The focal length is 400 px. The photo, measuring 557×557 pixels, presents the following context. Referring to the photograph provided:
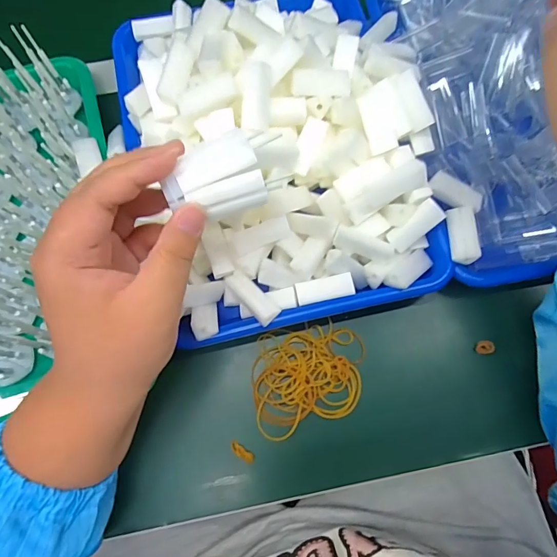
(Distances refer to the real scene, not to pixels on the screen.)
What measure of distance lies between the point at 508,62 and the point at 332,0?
173mm

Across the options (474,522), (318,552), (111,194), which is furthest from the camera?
(474,522)

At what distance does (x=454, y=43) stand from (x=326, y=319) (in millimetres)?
280

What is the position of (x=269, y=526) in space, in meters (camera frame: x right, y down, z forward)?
(-0.009, 0.262, 0.426)

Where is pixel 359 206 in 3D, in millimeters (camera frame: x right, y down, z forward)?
(64, -56, 319)

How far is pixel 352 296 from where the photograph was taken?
0.317m

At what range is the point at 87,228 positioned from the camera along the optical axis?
0.201 meters

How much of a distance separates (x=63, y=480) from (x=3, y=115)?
0.313 m

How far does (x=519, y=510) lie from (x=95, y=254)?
0.469 metres

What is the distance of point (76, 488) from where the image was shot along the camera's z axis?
0.237m

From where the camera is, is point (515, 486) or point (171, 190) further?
point (515, 486)

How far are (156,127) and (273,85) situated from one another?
0.097 m

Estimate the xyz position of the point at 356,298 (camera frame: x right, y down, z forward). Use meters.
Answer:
(0.061, 0.016, 0.318)

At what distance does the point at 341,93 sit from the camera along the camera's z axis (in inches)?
12.59

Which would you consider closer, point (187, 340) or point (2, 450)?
point (2, 450)

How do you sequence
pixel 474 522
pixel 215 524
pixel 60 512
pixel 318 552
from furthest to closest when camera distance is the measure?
pixel 215 524 → pixel 474 522 → pixel 318 552 → pixel 60 512

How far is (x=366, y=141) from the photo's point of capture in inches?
12.36

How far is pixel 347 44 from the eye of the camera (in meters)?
0.328

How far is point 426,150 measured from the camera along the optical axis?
0.332 m

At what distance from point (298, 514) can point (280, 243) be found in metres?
0.303

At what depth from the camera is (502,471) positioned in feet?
1.402

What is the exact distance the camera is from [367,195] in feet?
1.040
